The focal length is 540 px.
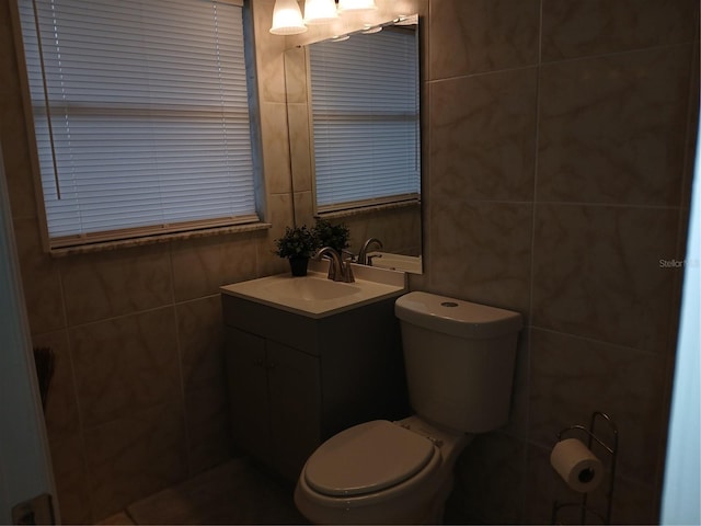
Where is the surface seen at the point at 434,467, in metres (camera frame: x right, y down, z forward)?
(0.26, 0.64, 1.70)

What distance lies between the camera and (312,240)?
2471 mm

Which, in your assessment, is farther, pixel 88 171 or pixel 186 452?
pixel 186 452

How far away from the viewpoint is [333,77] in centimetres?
239

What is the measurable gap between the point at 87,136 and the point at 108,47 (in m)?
0.34

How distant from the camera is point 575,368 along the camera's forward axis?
1.75m

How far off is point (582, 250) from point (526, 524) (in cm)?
103

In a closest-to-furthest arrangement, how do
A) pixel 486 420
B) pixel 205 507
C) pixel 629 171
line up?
pixel 629 171
pixel 486 420
pixel 205 507

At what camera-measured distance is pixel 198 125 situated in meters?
2.29

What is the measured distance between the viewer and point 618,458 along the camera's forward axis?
169cm

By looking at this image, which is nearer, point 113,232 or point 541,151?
point 541,151

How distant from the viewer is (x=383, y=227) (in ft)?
7.48

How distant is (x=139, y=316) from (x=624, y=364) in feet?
5.86

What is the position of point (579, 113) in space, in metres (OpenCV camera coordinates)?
(0.68, -0.45, 1.61)

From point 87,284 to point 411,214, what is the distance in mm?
1272

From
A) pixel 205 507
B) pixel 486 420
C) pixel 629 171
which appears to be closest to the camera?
pixel 629 171

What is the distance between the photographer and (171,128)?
7.26 feet

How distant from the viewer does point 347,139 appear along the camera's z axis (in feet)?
7.99

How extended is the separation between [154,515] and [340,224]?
146cm

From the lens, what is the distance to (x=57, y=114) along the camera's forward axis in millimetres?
1917

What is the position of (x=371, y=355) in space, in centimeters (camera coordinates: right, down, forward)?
(8, 36, 208)

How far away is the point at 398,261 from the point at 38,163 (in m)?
1.37

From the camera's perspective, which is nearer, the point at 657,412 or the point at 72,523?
the point at 657,412
